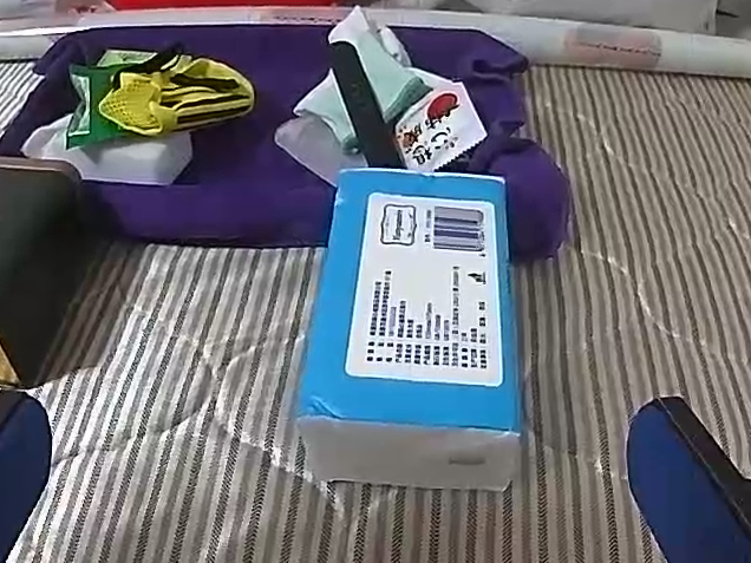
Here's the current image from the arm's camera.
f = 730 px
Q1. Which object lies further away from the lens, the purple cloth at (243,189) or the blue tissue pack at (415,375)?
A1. the purple cloth

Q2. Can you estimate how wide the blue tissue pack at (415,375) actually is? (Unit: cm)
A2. 8.7 cm

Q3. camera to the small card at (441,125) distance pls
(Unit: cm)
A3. 45.4 cm

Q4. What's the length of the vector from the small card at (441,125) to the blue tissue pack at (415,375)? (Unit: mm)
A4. 208 mm

